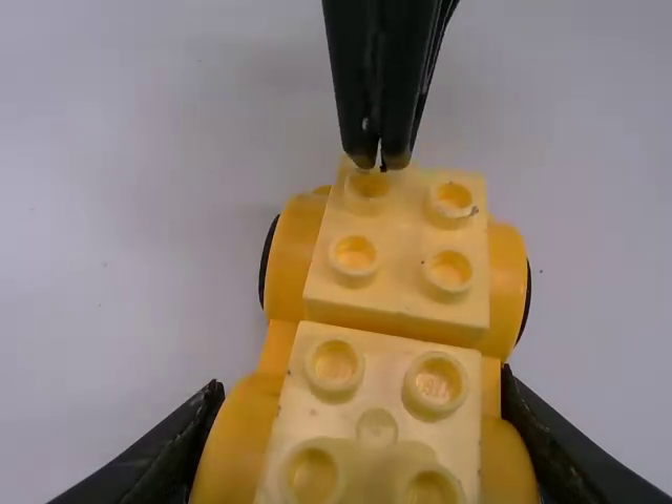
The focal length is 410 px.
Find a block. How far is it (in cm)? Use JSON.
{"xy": [376, 424], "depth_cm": 6.2}
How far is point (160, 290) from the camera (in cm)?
11.8
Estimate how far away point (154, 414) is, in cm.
10.0
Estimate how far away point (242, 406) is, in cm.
7.4
